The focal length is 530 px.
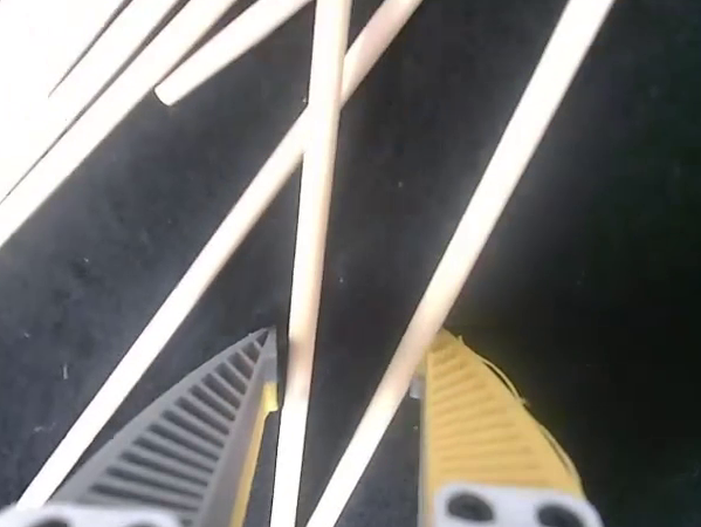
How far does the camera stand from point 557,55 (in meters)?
0.114

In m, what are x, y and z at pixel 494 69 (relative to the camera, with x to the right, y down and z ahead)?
(0.031, -0.042, 0.116)

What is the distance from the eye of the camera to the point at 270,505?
145 mm

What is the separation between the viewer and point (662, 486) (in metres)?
0.133

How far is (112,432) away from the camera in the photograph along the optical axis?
5.75 inches

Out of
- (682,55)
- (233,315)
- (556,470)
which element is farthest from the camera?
(233,315)

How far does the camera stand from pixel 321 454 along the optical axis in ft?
0.461

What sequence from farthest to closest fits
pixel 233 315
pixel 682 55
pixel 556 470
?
pixel 233 315 → pixel 682 55 → pixel 556 470

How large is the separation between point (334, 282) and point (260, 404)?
35mm

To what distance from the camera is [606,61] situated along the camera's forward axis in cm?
11.3

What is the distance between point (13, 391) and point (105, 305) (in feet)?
0.130

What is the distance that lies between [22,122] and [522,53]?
0.388 ft

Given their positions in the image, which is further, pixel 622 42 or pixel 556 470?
pixel 622 42

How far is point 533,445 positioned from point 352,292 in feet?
0.180

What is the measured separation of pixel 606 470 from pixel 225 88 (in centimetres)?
13.0

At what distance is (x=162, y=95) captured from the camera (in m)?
0.124

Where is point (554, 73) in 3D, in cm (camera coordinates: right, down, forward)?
(4.3, -4.0, 11.4)

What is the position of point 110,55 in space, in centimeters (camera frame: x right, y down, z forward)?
(-5.6, -4.8, 12.3)

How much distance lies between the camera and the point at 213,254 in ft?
0.428

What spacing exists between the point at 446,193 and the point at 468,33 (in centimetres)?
3.4

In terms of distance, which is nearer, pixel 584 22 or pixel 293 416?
pixel 584 22

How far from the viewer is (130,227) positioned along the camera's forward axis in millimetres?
131

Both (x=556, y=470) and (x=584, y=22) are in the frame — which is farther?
(x=584, y=22)
